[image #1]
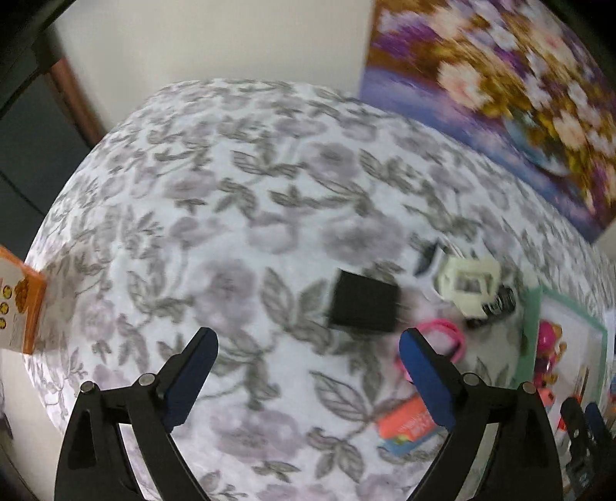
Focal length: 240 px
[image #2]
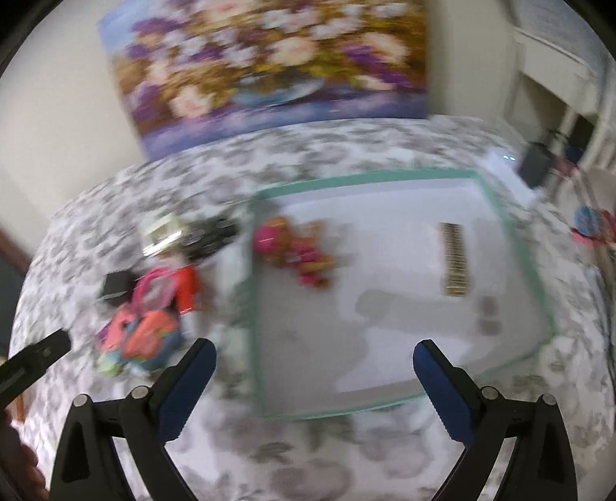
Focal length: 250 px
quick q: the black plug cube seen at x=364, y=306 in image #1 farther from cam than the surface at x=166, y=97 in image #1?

no

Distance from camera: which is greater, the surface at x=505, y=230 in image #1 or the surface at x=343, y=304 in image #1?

surface at x=505, y=230 in image #1

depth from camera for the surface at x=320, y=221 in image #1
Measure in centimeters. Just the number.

22.3

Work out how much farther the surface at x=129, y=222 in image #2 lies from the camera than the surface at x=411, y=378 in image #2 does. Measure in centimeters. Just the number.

16.6

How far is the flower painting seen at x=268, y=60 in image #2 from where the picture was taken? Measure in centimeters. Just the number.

32.5

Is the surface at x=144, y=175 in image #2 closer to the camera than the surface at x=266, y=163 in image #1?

no

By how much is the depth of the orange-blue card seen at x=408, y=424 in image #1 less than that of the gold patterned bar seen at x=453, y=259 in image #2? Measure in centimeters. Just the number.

8.2

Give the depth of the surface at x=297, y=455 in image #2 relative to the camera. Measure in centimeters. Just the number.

14.9

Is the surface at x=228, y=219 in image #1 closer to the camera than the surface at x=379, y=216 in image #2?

yes

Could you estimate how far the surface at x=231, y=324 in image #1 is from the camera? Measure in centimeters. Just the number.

18.6

